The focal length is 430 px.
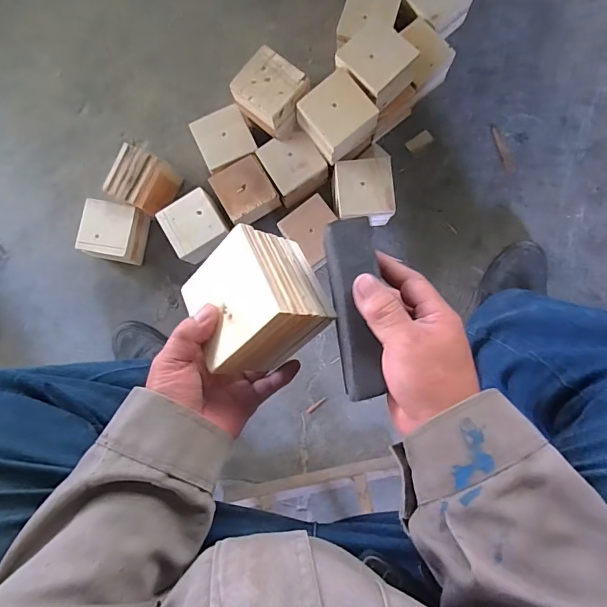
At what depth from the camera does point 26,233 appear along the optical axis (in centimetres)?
85.4

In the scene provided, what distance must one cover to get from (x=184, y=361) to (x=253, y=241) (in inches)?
4.42

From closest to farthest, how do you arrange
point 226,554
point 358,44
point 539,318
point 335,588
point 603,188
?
point 335,588 → point 226,554 → point 539,318 → point 358,44 → point 603,188

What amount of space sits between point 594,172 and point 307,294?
2.245 ft

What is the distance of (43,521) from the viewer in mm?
308

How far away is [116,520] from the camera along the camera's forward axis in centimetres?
30.5

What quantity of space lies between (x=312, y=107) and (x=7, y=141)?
65.7 centimetres

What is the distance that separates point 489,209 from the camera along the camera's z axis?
0.762 meters

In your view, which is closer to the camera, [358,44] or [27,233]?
[358,44]

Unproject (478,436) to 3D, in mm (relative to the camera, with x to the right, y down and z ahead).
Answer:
(116, 89, 284)

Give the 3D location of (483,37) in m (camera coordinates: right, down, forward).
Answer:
(0.330, -0.489, 0.783)

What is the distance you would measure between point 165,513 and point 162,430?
2.43 inches

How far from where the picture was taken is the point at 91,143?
0.851 metres

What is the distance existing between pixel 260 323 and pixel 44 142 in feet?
2.652

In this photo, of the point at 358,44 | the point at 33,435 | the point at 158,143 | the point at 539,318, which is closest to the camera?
the point at 33,435

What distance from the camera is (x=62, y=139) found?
0.856 meters

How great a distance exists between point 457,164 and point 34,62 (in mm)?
861

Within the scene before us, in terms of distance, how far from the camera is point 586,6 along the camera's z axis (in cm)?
76.7

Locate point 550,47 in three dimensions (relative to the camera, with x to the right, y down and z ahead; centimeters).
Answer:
(44.6, -46.2, 77.0)

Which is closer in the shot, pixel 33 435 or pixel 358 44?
pixel 33 435

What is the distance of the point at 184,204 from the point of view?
732mm

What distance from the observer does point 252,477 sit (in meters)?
0.747

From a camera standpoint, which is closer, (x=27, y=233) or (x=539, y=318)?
(x=539, y=318)
